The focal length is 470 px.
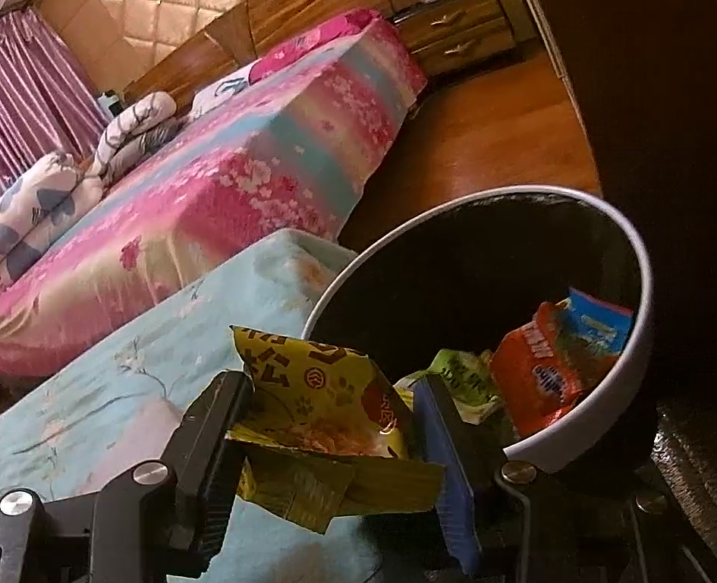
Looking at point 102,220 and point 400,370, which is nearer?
point 400,370

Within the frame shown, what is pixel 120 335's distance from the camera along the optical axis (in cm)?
48.1

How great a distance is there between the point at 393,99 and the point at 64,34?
2.713 m

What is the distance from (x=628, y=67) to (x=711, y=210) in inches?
5.94

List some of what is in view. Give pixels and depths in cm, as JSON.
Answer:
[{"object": "crumpled yellow wrapper", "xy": [331, 427], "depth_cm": 11.1}, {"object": "orange packet", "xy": [555, 366], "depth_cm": 20.8}]

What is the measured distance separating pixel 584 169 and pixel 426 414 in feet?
3.859

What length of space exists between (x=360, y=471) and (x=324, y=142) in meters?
1.158

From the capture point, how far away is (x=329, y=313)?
284 millimetres

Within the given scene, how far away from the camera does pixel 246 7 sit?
215.9 centimetres

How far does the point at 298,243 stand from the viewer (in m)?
0.455

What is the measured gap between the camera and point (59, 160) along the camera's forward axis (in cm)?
151.6

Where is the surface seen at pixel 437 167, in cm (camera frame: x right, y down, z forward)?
(25.1, -38.6, 142.6)

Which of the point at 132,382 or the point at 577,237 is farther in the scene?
the point at 132,382

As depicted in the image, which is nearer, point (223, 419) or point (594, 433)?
point (223, 419)

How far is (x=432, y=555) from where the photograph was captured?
0.174 meters

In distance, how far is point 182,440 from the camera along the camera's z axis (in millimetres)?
89

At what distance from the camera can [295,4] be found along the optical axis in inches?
81.72

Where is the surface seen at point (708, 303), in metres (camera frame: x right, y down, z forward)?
(0.346, 0.017, 0.369)
